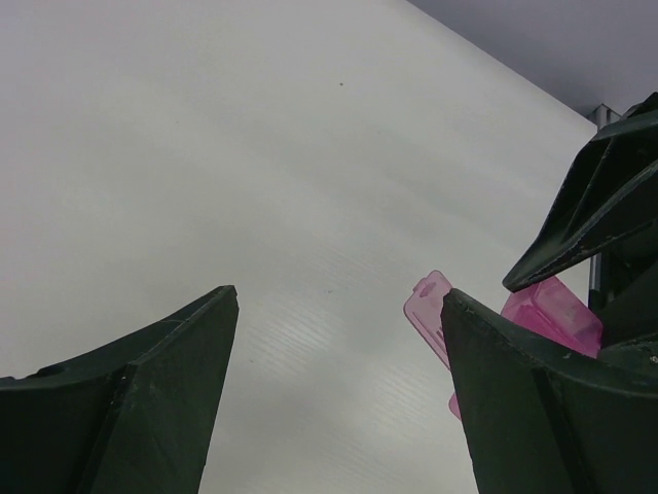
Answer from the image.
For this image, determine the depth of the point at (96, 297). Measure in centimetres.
28.2

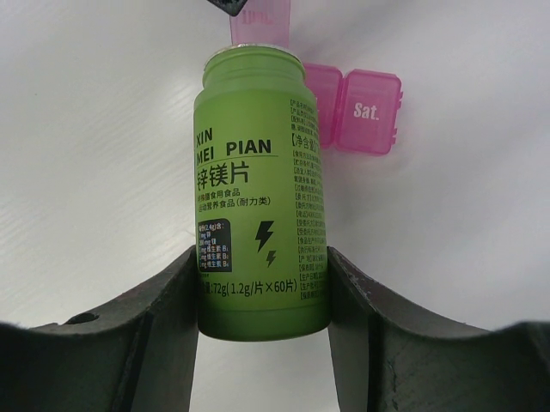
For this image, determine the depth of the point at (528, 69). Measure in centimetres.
17.8

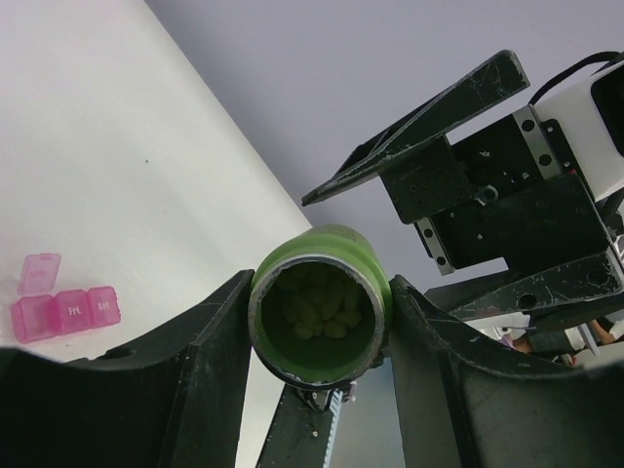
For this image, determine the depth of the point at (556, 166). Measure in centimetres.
19.4

